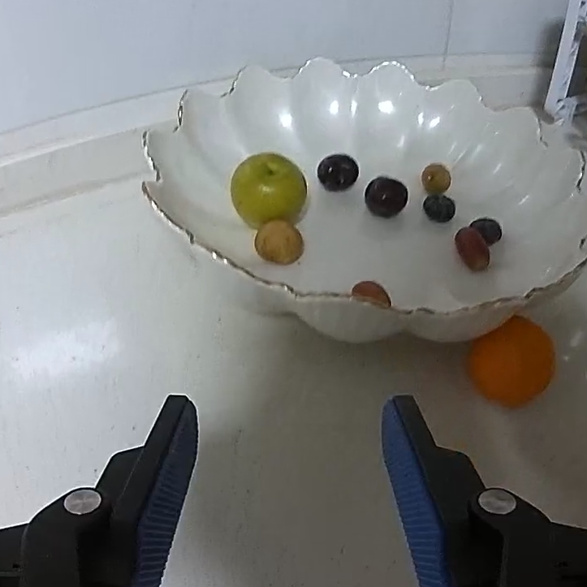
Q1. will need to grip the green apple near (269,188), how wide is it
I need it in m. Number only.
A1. 0.046

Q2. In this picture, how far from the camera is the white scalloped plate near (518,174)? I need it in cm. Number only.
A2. 33.1

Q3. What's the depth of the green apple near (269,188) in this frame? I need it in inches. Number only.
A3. 11.7

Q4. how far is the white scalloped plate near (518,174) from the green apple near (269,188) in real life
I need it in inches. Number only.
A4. 7.2

